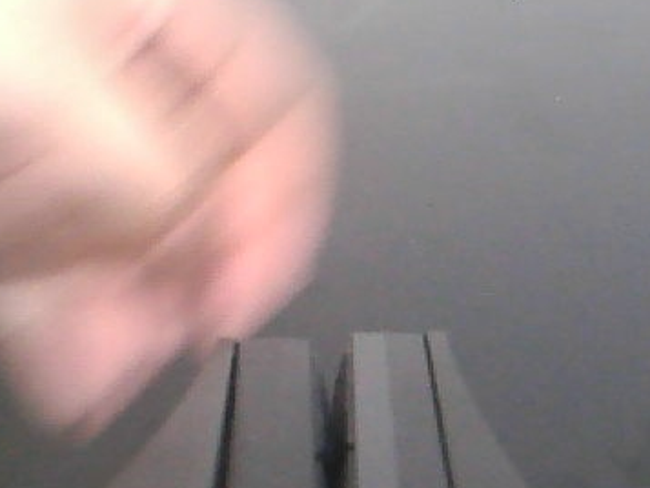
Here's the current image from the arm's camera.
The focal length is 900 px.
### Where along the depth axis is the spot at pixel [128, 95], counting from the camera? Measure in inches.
About 6.5 inches

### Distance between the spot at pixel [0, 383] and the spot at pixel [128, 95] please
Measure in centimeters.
About 16.6 centimeters

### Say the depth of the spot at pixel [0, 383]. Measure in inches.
About 11.7 inches

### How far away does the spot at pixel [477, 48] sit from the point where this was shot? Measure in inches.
About 18.2 inches

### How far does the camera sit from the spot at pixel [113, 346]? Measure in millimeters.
About 188 millimeters

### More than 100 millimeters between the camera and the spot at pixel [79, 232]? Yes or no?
Yes

